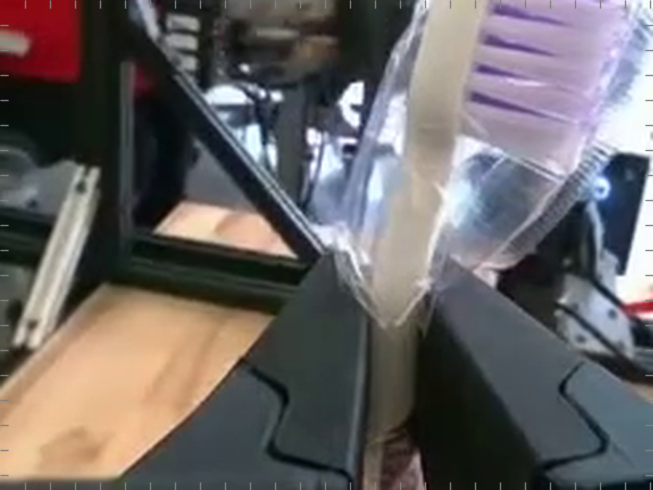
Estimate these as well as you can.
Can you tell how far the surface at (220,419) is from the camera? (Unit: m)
0.067 meters
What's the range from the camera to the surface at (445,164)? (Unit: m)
0.095 meters
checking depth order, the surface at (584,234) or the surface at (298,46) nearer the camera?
the surface at (298,46)
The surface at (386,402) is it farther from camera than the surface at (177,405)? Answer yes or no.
no
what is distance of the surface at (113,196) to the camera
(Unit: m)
0.718 meters
